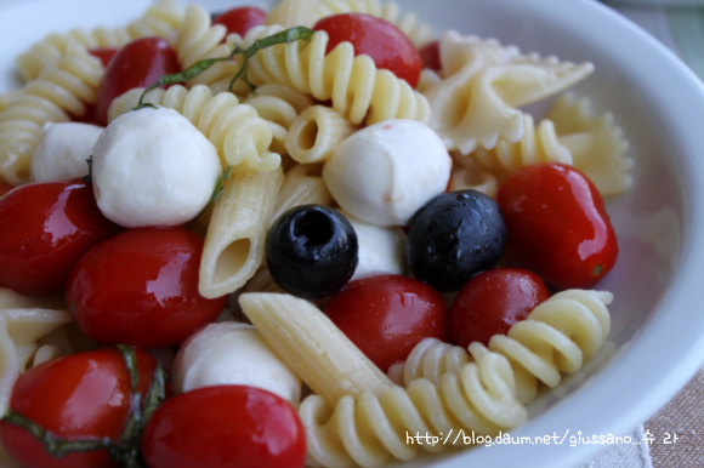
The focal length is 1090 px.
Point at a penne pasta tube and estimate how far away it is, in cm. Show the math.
Location: (313, 346)
Edge pixels: (243, 294), (380, 393)
Span in pixels = sqrt((380 - 243)^2 + (393 - 294)^2) = 169 px
Real span: about 3.0 cm
Depth = focal length * real span / span in pixels = 1090 * 3.0 / 169 = 19.3 cm
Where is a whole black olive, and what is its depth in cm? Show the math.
Location: (455, 239)
Edge pixels: (414, 274), (497, 204)
Span in pixels = sqrt((497 - 414)^2 + (274 - 204)^2) = 109 px
Real span: about 2.1 cm
Depth = focal length * real span / span in pixels = 1090 * 2.1 / 109 = 21.0 cm
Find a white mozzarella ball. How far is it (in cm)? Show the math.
Location: (153, 169)
Edge pixels: (92, 176), (220, 163)
Span in pixels = sqrt((220 - 92)^2 + (176 - 163)^2) = 129 px
Real span: about 2.4 cm
Depth = focal length * real span / span in pixels = 1090 * 2.4 / 129 = 20.3 cm
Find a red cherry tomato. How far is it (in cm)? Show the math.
Location: (141, 289)
Edge pixels: (66, 300), (226, 297)
Span in pixels = sqrt((226 - 66)^2 + (300 - 297)^2) = 160 px
Real span: about 2.9 cm
Depth = focal length * real span / span in pixels = 1090 * 2.9 / 160 = 19.8 cm
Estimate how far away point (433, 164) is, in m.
0.219
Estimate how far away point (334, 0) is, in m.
0.266
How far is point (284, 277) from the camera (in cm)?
20.2
